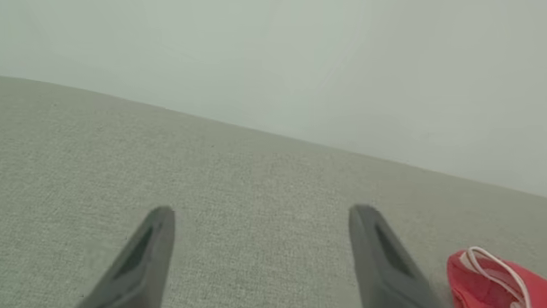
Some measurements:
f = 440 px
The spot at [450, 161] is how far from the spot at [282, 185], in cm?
41.5 cm.
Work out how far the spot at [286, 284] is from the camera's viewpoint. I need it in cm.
25.5 cm.
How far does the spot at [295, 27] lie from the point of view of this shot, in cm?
60.1 cm.
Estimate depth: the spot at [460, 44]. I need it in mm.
612 mm.
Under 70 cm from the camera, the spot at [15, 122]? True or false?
True.
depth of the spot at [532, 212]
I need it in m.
0.453 m.
